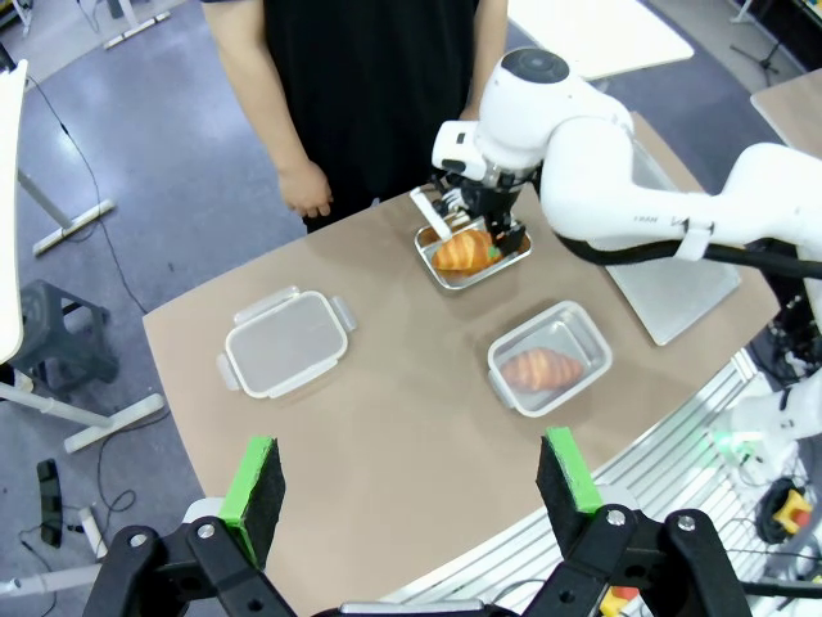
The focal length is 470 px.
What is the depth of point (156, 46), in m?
2.27
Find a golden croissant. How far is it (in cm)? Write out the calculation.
Pixel: (537, 369)
Edges: (542, 348), (542, 390)
Size in pixels = 390 - 348 = 42 px
Actual size ~ 6.8 cm
Depth = focal length * actual size / size in pixels = 470 * 6.8 / 42 = 76.1 cm
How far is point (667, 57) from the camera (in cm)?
111.9
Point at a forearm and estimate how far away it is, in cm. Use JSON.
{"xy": [495, 39], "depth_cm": 72.4}
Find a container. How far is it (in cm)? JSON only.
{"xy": [563, 328], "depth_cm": 77.5}
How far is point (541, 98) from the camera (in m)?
0.42
